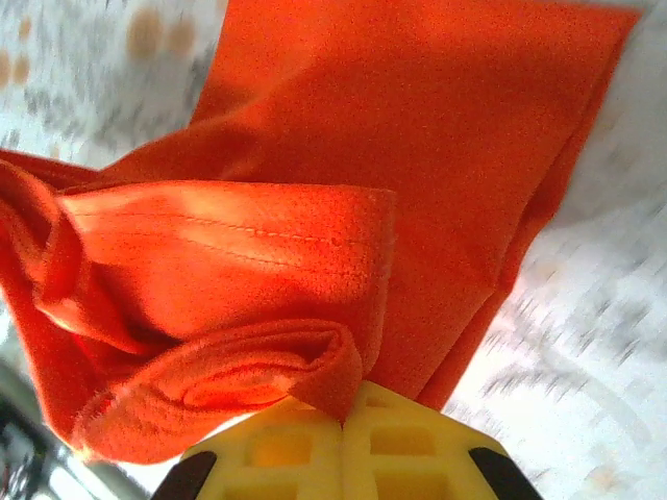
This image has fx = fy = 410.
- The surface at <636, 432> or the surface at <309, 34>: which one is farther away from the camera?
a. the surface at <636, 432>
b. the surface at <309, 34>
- b
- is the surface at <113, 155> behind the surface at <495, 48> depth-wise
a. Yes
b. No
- a
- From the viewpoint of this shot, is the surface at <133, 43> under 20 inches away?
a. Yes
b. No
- a
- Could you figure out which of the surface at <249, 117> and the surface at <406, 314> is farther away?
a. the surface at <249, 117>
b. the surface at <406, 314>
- a
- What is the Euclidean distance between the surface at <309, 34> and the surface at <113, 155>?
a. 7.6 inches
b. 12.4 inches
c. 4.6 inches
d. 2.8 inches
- a
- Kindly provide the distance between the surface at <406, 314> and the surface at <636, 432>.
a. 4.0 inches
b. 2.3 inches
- a
